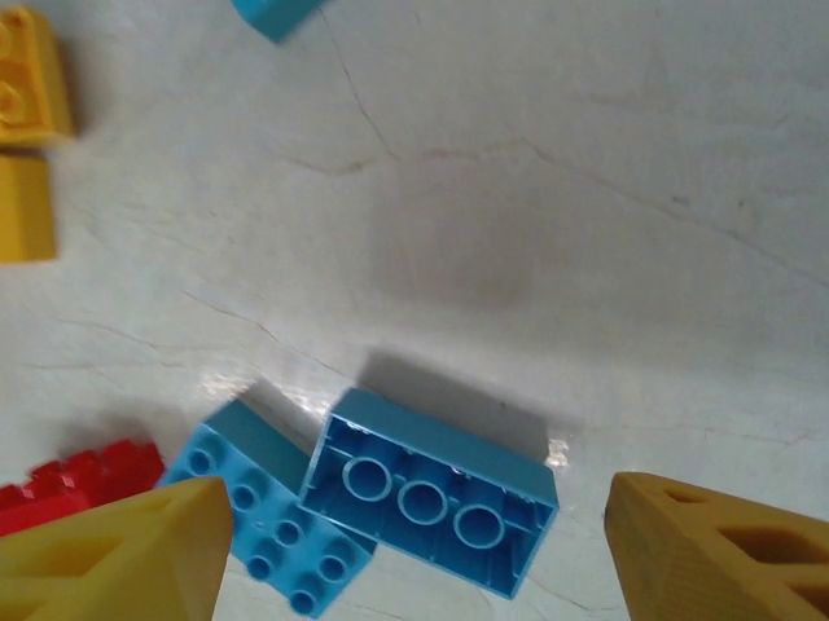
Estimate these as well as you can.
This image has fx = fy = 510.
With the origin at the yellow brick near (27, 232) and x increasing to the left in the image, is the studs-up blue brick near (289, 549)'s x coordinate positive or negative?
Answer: Negative.
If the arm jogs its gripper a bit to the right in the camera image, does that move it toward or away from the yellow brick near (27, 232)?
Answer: Away from.
